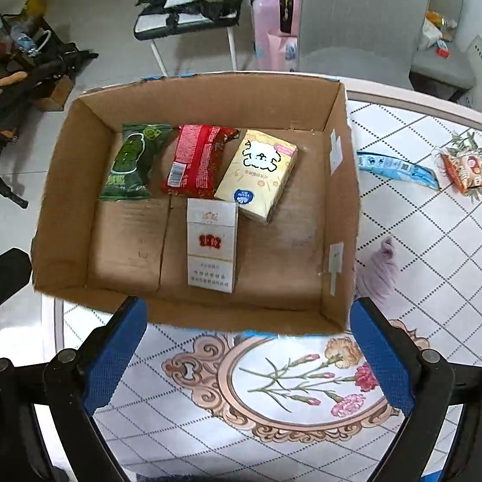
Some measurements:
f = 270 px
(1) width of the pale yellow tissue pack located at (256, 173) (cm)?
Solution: About 6.6 cm across.
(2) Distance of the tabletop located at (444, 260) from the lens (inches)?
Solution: Maybe 12.0 in.
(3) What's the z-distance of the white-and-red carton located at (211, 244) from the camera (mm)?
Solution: It's about 294 mm away.
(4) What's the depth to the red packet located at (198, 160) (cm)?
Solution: Depth: 31.7 cm.
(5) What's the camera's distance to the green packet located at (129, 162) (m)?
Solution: Somewhere near 0.299 m.
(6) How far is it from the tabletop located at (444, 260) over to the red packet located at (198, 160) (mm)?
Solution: About 365 mm.
